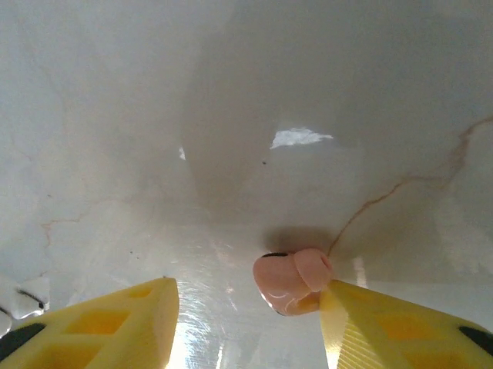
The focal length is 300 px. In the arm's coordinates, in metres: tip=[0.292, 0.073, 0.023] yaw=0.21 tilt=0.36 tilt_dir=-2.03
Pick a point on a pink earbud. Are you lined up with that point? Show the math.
Pink earbud: pixel (290, 280)
Going straight down, the gripper lands at: (257, 261)
Error right in the picture ≈ 0.012 m
Error up in the picture ≈ 0.013 m, after correcting for the viewing angle (in raw pixels, the point is below the landing spot)
Picture right, in the arm's axes = (cos(yaw), sin(yaw)) = (cos(0.21), sin(0.21)) = (0.978, 0.208)
Picture up, in the arm's axes = (-sin(yaw), cos(yaw)) = (-0.208, 0.978)
Move = error right × picture right + error up × picture up = 0.012 × (0.978, 0.208) + 0.013 × (-0.208, 0.978) = (0.009, 0.015) m
Target = tip + move = (0.292, 0.073) + (0.009, 0.015) = (0.301, 0.088) m
Distance to move = √(0.009² + 0.015²) = 0.017 m
Lined up (within 0.02 m)? 0.017 < 0.02, so yes
